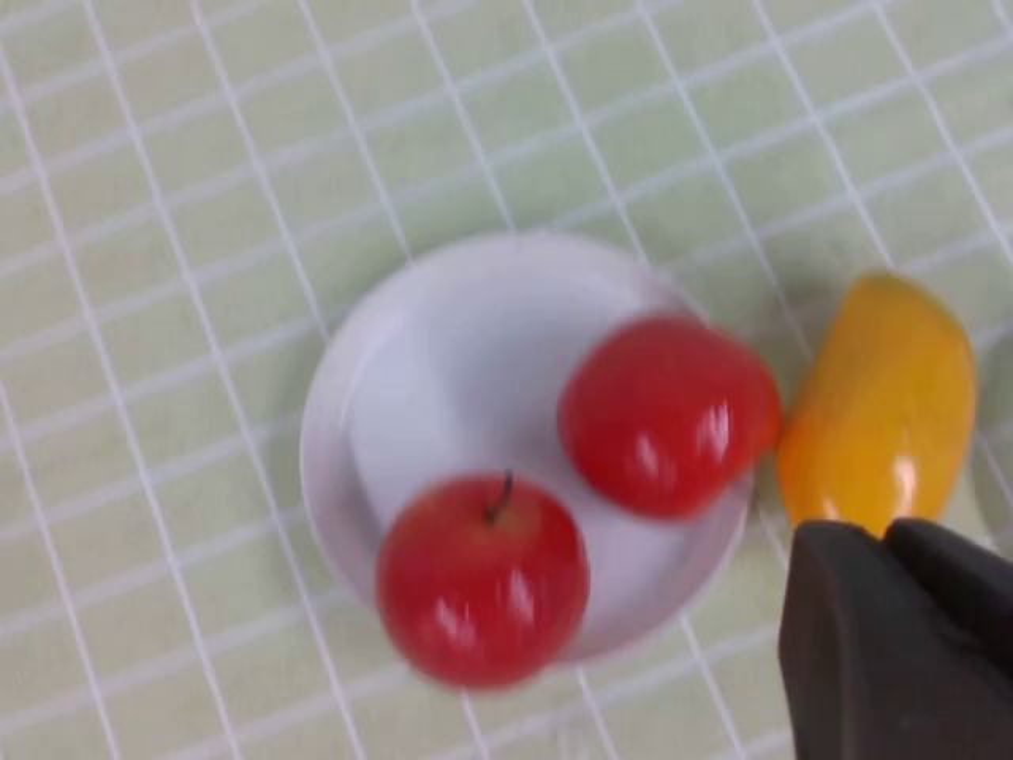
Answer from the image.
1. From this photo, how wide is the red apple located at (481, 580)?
Close to 7.5cm.
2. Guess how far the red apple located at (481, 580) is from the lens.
The camera is 32.4cm from the red apple located at (481, 580).
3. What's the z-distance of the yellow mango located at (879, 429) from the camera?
Its depth is about 34.7cm.
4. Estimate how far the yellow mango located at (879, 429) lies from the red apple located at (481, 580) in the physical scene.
approx 15.3cm
